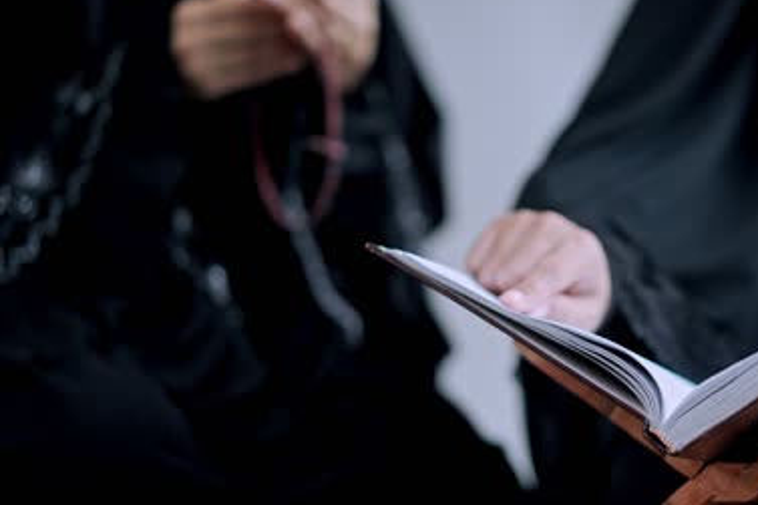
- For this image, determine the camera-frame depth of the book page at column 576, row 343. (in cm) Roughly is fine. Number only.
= 74
